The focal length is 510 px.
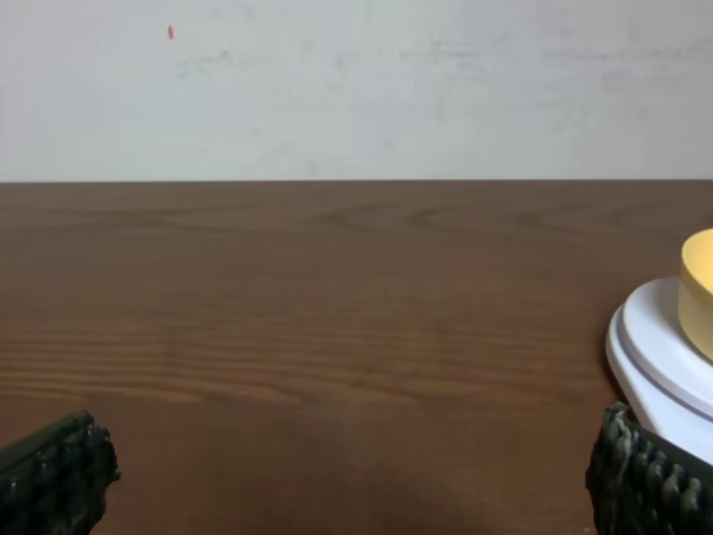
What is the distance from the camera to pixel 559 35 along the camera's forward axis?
1.719 ft

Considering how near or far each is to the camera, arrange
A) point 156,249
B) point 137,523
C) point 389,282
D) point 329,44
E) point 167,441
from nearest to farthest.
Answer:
1. point 137,523
2. point 167,441
3. point 389,282
4. point 156,249
5. point 329,44

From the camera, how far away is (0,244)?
48.3cm

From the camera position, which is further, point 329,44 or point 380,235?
point 329,44

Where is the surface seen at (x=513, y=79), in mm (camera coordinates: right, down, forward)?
(169, -202, 547)

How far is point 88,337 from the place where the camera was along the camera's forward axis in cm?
36.6

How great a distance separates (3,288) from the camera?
419mm

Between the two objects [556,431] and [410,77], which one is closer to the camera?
[556,431]

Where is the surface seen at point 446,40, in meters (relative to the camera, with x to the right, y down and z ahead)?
(0.093, -0.235, 0.527)

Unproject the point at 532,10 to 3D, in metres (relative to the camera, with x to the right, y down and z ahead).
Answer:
(0.178, -0.259, 0.512)

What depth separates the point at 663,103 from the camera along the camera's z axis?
55.8 centimetres

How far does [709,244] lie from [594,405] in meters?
0.125

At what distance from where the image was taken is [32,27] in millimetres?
524

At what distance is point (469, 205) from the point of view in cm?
55.0

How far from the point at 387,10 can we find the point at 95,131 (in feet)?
1.155

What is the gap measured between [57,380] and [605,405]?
1.140 ft

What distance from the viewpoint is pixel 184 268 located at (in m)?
0.444

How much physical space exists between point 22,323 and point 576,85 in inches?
22.41

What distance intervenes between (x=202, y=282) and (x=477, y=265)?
9.29 inches

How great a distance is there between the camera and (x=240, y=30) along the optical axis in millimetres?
525

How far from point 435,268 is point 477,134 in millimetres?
214

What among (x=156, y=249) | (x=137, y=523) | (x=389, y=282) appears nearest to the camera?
(x=137, y=523)

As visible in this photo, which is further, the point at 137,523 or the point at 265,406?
the point at 265,406
